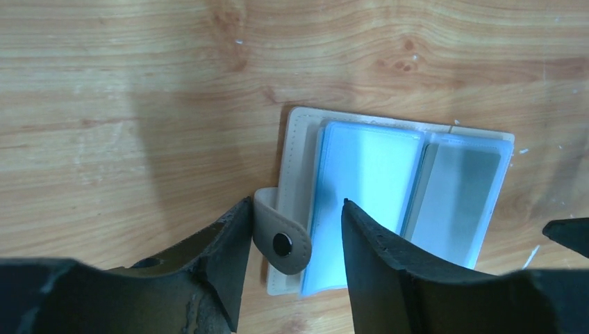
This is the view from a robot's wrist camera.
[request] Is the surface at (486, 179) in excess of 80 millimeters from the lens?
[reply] yes
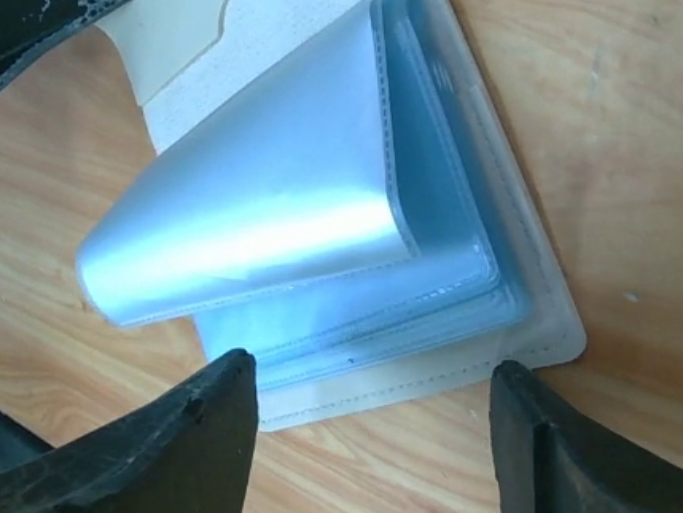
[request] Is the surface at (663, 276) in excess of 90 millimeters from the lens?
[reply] yes
